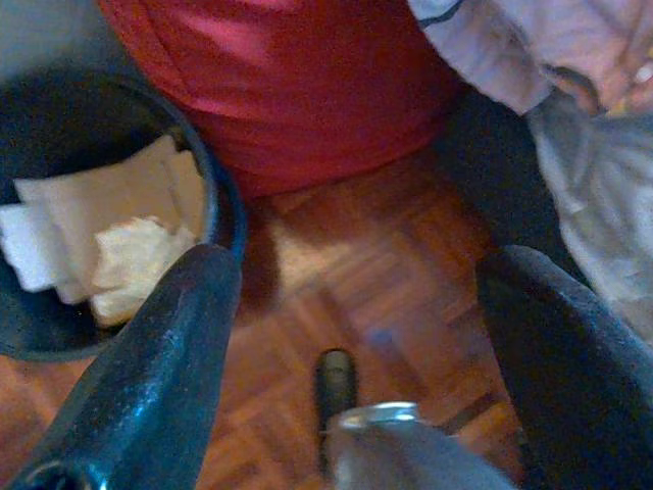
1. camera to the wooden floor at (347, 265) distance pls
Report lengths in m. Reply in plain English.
The camera is separated from the wooden floor at (347, 265) by 0.672 metres.
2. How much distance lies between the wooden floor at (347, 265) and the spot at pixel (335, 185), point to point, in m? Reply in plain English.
The distance separating the wooden floor at (347, 265) and the spot at pixel (335, 185) is roughly 0.137 metres.
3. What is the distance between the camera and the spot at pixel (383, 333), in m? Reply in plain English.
Judging by eye, the spot at pixel (383, 333) is 0.658 metres from the camera.
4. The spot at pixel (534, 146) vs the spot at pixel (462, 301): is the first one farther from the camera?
Nope.
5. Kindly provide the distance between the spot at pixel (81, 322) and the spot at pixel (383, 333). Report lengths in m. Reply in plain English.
The estimated distance from the spot at pixel (383, 333) to the spot at pixel (81, 322) is 0.422 metres.
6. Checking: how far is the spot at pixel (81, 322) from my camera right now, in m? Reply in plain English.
Looking through the camera, the spot at pixel (81, 322) is about 0.494 metres away.
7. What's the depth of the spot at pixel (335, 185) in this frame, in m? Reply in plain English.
The estimated depth of the spot at pixel (335, 185) from the camera is 0.689 metres.
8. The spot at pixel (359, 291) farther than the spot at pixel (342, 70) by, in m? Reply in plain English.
The additional distance from the camera to the spot at pixel (359, 291), beyond the spot at pixel (342, 70), is 0.232 metres.
